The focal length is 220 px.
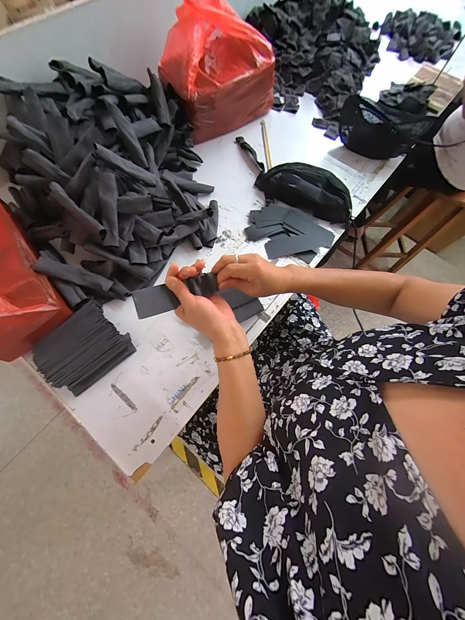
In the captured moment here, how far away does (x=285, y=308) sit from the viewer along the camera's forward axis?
0.693 metres

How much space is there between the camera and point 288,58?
895 mm

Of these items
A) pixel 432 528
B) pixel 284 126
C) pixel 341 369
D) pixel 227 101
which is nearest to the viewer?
pixel 432 528

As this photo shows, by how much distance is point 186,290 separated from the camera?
1.154 ft

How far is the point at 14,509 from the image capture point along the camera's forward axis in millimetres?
1023

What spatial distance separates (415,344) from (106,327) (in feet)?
1.791

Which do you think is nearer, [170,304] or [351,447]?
[351,447]

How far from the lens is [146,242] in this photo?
1.761 feet

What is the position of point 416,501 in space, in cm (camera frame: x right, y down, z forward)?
(12.3, 12.7, 14.9)

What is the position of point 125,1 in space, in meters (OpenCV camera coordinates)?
(-0.319, -0.922, 0.668)

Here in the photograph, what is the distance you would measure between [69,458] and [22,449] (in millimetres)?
256

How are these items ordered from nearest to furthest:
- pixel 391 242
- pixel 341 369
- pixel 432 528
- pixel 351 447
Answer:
pixel 432 528 < pixel 351 447 < pixel 341 369 < pixel 391 242

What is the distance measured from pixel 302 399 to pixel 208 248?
1.549ft

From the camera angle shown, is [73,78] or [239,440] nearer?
[239,440]

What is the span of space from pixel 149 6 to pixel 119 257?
81.5cm

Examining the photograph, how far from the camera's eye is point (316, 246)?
63.7 cm

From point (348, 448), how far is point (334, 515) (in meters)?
0.054

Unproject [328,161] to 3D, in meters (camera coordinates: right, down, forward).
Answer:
(0.329, -0.509, 0.766)

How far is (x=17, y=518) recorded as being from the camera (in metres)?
1.012

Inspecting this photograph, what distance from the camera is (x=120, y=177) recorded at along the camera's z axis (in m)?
0.554

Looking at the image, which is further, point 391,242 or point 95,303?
point 391,242

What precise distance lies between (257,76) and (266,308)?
702 millimetres

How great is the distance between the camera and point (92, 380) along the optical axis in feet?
1.592
